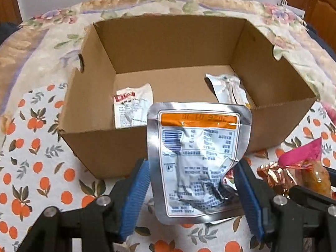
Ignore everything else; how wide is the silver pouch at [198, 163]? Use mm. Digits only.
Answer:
55
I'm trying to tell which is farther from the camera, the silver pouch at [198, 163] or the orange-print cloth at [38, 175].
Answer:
orange-print cloth
